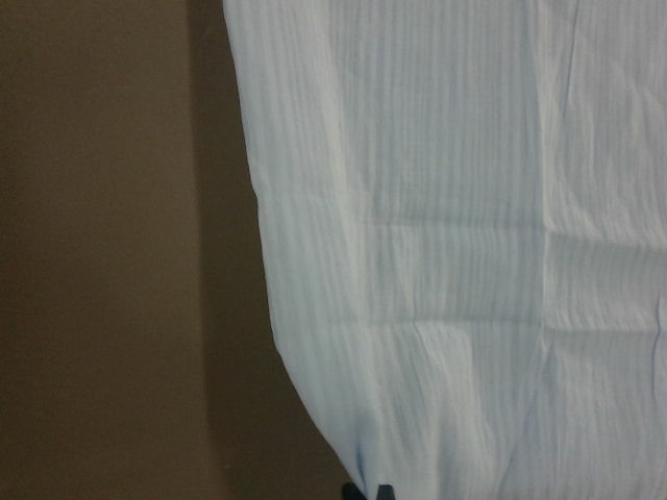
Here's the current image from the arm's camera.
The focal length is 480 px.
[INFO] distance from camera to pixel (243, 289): 8 inches
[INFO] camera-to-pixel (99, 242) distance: 8 inches
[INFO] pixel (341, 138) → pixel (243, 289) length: 3 inches
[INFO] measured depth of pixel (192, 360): 8 inches
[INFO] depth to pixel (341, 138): 8 inches
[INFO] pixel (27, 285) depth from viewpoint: 7 inches
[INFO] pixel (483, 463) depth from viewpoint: 8 inches
